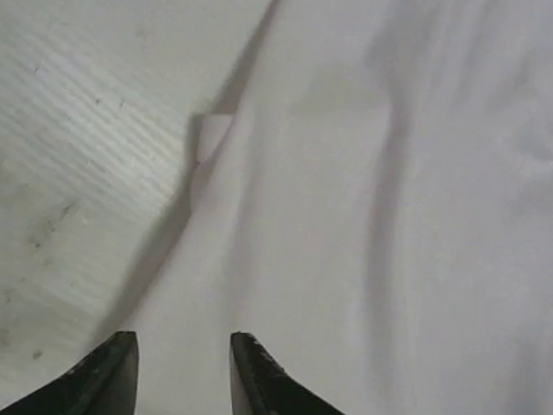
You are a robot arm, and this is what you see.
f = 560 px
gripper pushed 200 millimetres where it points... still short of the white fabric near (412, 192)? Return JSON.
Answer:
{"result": false}
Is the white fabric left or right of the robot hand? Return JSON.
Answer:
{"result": "right"}
